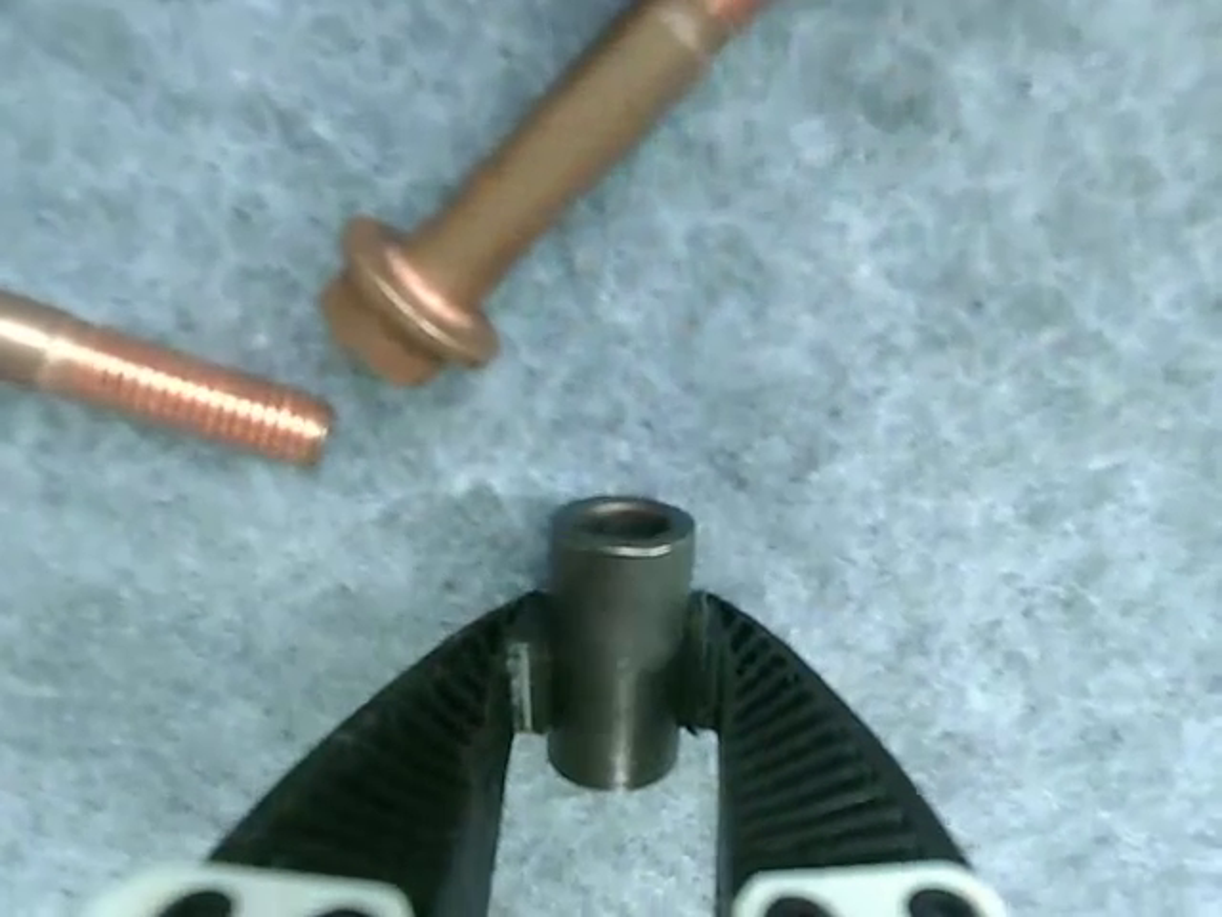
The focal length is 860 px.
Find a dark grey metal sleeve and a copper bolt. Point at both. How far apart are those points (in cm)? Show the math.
Dark grey metal sleeve: at (621, 549), depth ≈ 10.1 cm
Copper bolt: at (58, 354), depth ≈ 9.4 cm
Offset across the image ≈ 6.5 cm
Depth offset = 10.1 - 9.4 = 0.7 cm
Distance = √(offset across the image² + depth offset²) = √(6.5² + 0.7²) = 6.5 cm
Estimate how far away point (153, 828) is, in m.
0.144
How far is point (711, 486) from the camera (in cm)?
11.2
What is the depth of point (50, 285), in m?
0.103
